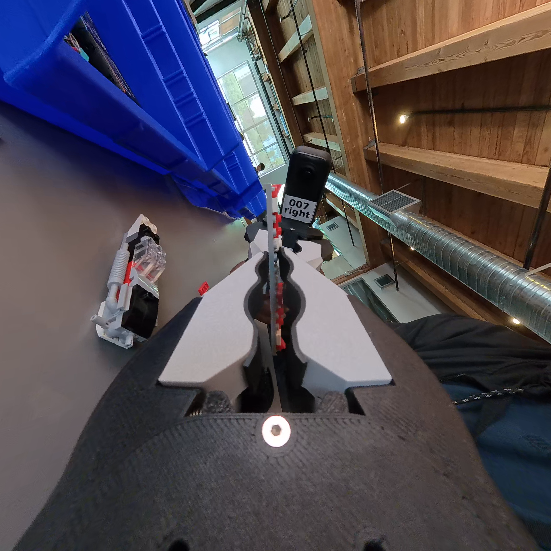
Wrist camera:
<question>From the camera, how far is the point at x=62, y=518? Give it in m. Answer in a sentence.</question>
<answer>Looking through the camera, the point at x=62, y=518 is about 0.042 meters away.</answer>
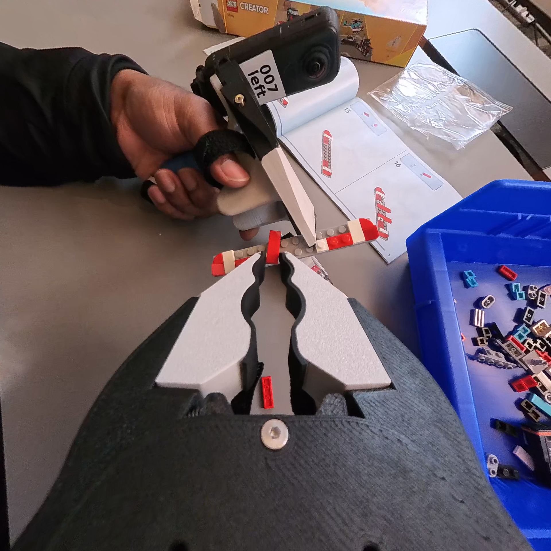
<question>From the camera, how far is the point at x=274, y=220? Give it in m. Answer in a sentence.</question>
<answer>Looking through the camera, the point at x=274, y=220 is about 0.184 meters away.</answer>
